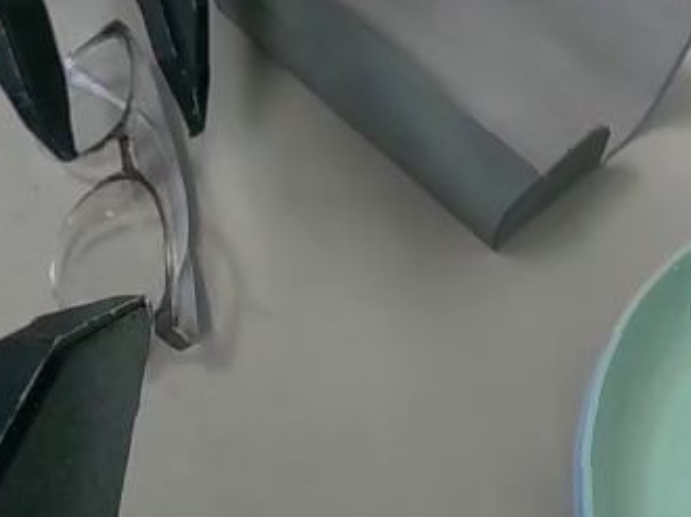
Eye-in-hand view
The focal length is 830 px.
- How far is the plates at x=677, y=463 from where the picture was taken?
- 20.8 centimetres
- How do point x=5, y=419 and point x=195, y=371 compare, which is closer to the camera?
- Point x=5, y=419
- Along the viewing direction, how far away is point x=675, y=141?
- 27.2 centimetres
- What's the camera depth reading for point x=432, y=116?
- 24.2 centimetres
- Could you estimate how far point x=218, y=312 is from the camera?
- 23.6 centimetres
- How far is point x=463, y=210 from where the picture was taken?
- 24.5 centimetres
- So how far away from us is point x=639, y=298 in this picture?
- 21.2 centimetres
